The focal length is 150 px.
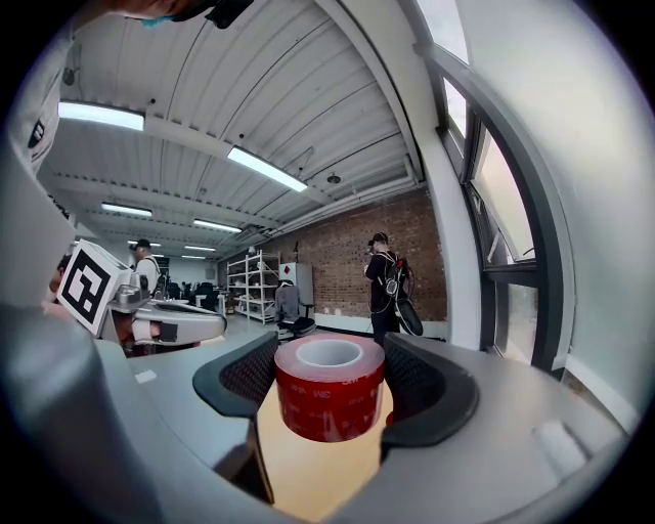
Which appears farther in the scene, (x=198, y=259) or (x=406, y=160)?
(x=198, y=259)

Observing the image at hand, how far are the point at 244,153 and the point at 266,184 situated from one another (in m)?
1.253

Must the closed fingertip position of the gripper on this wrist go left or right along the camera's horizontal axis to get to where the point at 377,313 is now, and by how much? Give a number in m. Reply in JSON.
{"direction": "right", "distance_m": 0.531}

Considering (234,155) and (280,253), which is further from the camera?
(280,253)

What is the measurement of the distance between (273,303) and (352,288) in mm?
2480

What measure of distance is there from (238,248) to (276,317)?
4.334 m

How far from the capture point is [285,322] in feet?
7.812

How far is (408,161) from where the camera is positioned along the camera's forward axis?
2.019 metres

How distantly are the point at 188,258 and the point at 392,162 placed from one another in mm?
7322

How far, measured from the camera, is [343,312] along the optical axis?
3.079 metres

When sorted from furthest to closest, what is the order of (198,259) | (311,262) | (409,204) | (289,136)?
(198,259), (311,262), (409,204), (289,136)

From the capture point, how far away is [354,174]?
2533 millimetres

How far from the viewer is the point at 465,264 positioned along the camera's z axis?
1.060 m

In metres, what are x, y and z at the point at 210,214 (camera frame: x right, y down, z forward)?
(-3.071, -1.155, 3.319)

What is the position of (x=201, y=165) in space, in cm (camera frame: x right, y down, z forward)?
(-199.6, -146.2, 176.3)

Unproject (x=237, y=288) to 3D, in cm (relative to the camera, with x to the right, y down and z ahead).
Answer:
(-348.5, 110.4, 532.5)

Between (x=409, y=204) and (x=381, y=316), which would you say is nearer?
(x=381, y=316)

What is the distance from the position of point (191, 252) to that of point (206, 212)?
122.64 inches

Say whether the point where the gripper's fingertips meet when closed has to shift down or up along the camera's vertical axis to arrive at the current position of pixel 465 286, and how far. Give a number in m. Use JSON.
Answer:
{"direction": "down", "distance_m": 0.174}

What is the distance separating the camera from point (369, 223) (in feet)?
9.356

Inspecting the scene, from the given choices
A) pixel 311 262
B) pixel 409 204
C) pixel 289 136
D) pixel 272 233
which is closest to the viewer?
pixel 289 136

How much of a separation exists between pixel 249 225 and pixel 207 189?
2022 millimetres

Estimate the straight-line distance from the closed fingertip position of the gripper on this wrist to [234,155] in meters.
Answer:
2.083

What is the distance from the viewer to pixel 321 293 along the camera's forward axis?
3.435 metres

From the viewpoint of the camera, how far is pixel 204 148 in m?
1.311

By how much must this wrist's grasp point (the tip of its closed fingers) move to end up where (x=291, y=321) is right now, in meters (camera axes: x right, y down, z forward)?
(-0.635, 1.001, 2.335)

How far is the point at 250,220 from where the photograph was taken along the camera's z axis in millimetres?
3826
